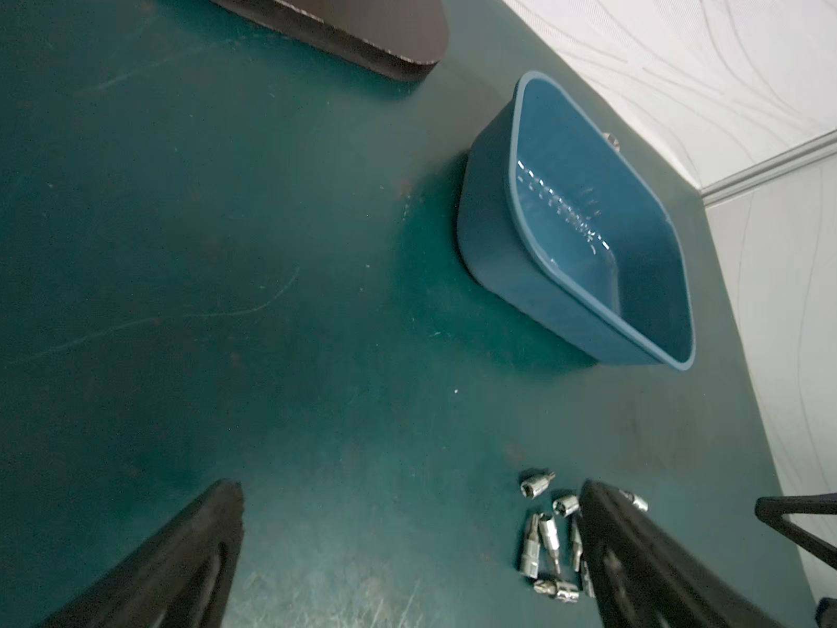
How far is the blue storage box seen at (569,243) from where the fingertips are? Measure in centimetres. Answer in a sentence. Distance from the claw tips to the blue storage box seen at (569,243) is estimated at 30.3 centimetres.
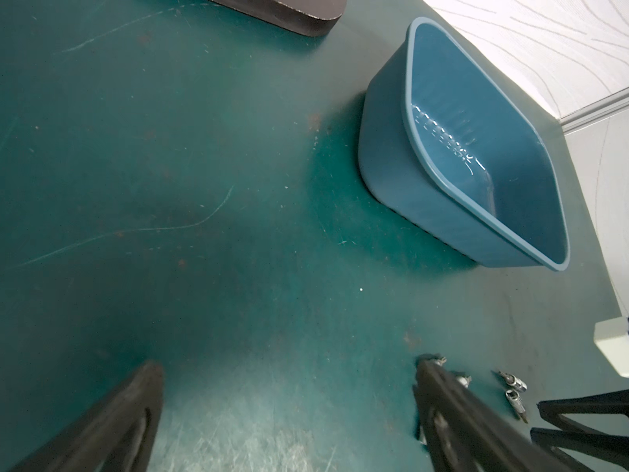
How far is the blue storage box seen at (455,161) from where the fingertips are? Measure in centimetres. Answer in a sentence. Distance from the claw tips to the blue storage box seen at (455,161) is estimated at 31.1 centimetres.
